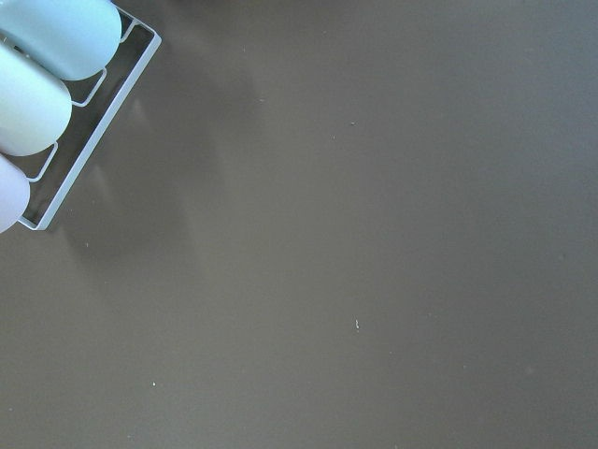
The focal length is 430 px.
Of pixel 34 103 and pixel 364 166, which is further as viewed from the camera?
pixel 364 166

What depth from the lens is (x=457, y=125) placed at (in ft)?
1.34

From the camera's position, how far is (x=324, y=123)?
0.42m

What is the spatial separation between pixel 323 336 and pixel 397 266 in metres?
0.10

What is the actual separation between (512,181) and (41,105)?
1.322ft

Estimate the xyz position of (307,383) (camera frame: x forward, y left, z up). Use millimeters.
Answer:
(418, -8, -151)

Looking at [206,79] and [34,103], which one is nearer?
[34,103]

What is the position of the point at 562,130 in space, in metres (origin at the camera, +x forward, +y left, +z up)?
(0.404, -0.245, 0.090)

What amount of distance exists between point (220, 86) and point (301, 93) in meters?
0.08

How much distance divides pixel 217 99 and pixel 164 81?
55 millimetres

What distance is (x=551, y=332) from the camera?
40.5 centimetres

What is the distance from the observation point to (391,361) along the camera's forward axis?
413mm

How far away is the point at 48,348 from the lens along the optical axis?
0.43 m

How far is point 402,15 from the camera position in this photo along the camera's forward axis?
41.1 cm

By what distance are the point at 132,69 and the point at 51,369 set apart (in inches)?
12.05

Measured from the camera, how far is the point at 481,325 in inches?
16.08

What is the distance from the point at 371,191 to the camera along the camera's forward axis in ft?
1.36

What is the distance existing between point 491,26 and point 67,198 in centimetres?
44.1

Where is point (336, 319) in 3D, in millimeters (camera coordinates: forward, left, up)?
(416, -36, -88)

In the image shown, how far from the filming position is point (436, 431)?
0.41 meters
